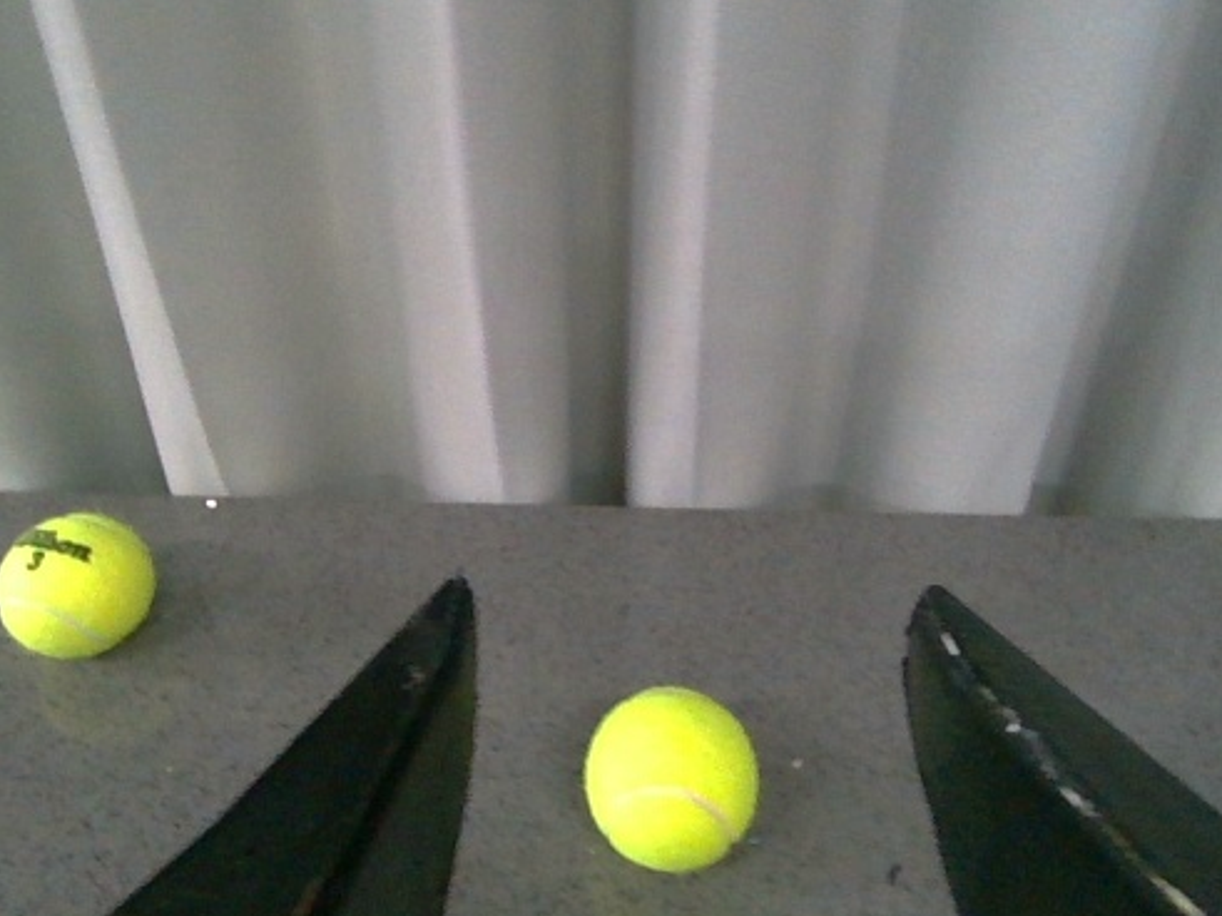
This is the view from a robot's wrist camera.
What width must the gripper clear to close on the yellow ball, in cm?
6.7
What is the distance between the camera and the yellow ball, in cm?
36.0
